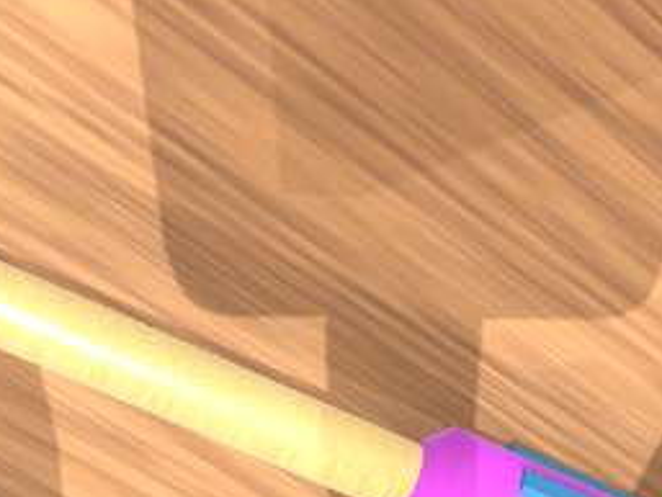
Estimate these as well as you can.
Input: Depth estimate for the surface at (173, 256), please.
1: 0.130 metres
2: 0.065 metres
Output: 1
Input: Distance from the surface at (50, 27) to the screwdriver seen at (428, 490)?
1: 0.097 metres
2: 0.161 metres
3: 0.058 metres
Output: 3
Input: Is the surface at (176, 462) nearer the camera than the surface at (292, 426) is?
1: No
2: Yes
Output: 1
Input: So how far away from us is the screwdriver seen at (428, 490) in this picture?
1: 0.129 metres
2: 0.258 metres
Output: 1
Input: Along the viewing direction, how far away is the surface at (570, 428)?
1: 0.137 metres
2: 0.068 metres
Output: 1
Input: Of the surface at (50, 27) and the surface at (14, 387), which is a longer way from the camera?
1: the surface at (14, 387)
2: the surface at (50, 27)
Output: 1
